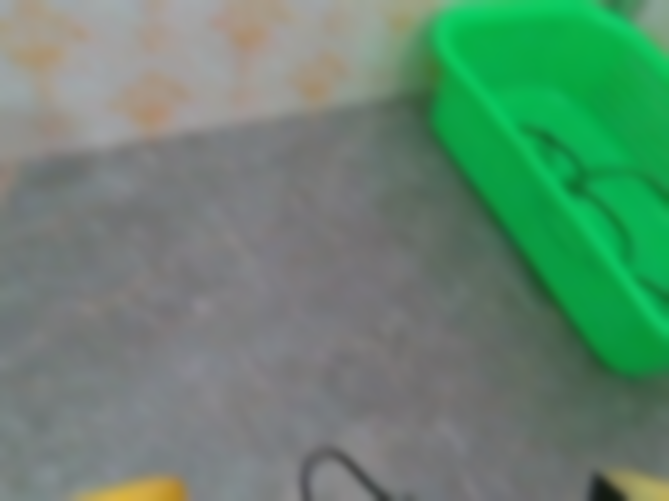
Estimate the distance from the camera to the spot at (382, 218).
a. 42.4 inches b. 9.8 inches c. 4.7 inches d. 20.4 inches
d

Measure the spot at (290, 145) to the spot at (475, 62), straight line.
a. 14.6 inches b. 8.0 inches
b

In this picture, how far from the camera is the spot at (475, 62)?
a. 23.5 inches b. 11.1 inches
a

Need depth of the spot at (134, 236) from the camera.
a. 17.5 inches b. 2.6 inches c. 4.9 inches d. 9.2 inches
a

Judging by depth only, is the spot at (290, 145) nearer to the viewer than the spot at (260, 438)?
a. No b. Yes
a

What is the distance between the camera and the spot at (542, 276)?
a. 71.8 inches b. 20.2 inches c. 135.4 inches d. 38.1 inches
b

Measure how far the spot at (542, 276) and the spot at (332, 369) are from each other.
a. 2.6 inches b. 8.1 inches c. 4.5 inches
b

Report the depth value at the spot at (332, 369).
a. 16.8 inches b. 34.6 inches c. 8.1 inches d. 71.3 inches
a

